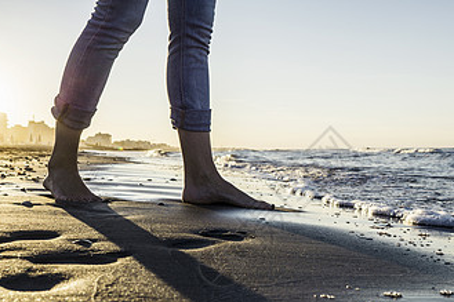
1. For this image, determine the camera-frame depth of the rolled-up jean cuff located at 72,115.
approximately 2.06 metres
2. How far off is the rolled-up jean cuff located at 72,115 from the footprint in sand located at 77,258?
approximately 0.76 metres
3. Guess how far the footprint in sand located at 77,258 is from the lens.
approximately 1.44 metres
